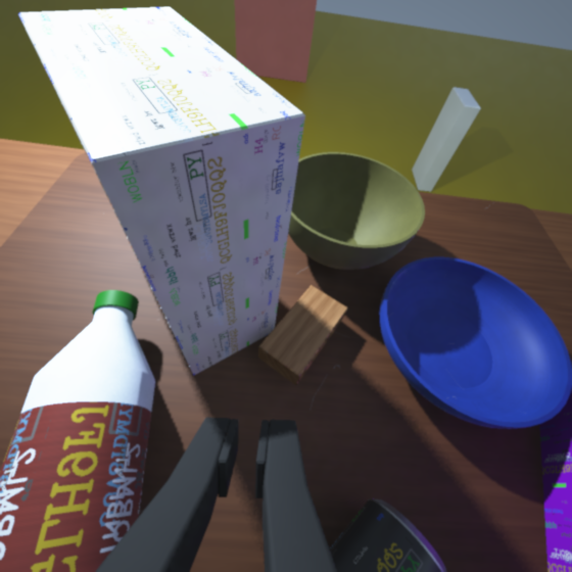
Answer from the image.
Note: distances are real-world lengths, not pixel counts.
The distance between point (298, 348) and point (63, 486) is 6.3 inches.
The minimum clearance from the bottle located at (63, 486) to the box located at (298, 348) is 3.1 inches.
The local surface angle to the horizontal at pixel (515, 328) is 41 degrees.
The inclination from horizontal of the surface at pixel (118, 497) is 61 degrees.
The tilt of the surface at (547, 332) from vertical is 7 degrees.
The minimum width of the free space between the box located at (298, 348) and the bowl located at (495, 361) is 1.1 inches.
